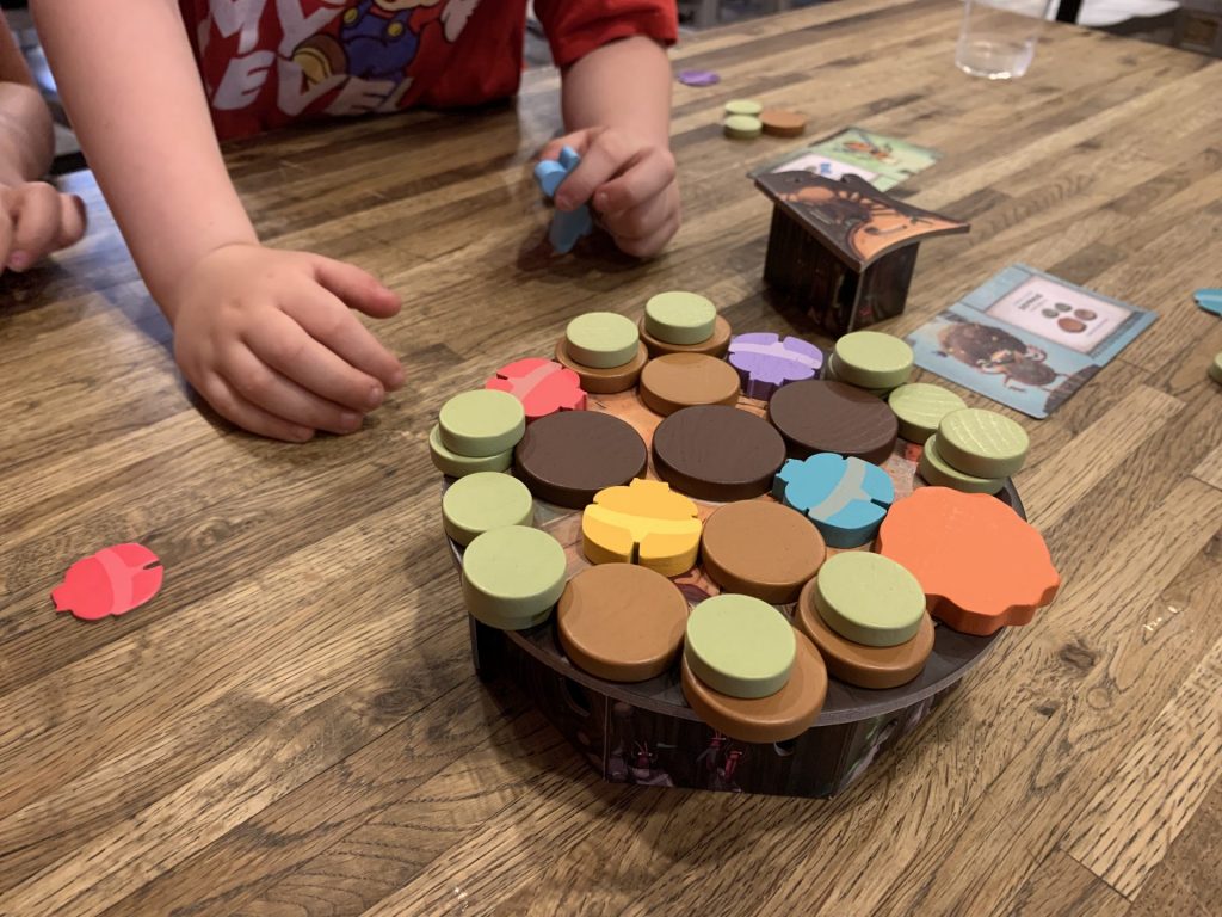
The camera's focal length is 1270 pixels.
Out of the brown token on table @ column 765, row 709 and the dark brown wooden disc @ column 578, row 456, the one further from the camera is the dark brown wooden disc.
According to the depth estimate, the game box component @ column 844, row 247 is 54.1 cm from the camera.
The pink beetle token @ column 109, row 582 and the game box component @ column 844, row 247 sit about 32.0 cm from each other.
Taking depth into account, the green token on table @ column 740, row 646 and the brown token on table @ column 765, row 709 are 1.8 cm apart.
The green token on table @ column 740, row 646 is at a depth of 34.2 cm.
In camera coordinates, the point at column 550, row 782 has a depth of 38.0 cm.
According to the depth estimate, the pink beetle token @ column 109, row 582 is 42.9 cm from the camera.
